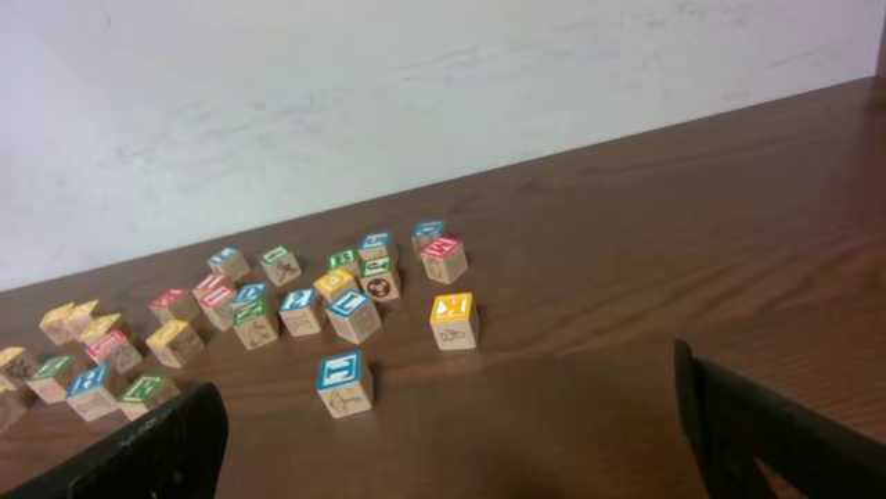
Operator: Right or left — which way should the gripper go to line up with the blue-faced cube at pixel (355, 319)?
Robot: left
Operator: To bring the wooden cube at pixel (346, 376) into line with the stationary gripper, toward which side of the picture should it be moved?
Robot: right
